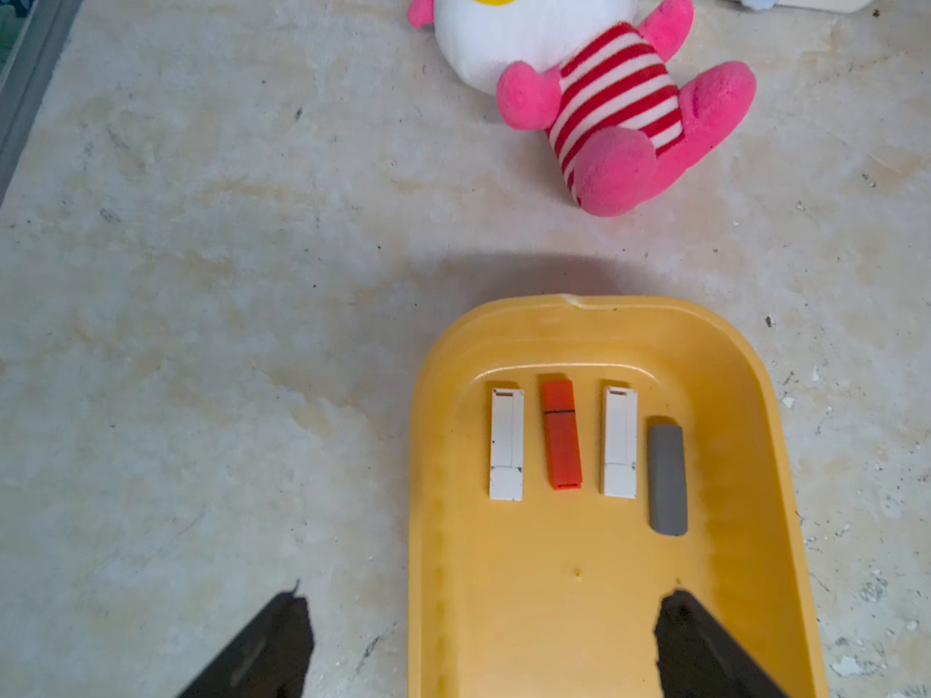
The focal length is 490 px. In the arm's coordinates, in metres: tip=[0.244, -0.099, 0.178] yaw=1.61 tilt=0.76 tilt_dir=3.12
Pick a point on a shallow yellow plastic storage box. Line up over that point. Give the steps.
Shallow yellow plastic storage box: pixel (576, 307)
Spot straight below the gripper: (476, 538)
Offset right in the image ≈ 0.044 m
Offset up in the image ≈ 0.097 m
Image right, in the arm's axes = (cos(yaw), sin(yaw)) = (cos(1.61), sin(1.61)) = (-0.039, 0.999)
Image up, in the arm's axes = (-sin(yaw), cos(yaw)) = (-0.999, -0.039)
Move = offset right · image right + offset up · image up = 0.044 · (-0.039, 0.999) + 0.097 · (-0.999, -0.039) = (-0.099, 0.040) m
Target = tip + move = (0.244, -0.099) + (-0.099, 0.040) = (0.145, -0.059) m
Length of the move = √((-0.099)² + 0.040²) = 0.107 m
Already lined up (within 0.02 m)? 0.107 ≥ 0.02, so no
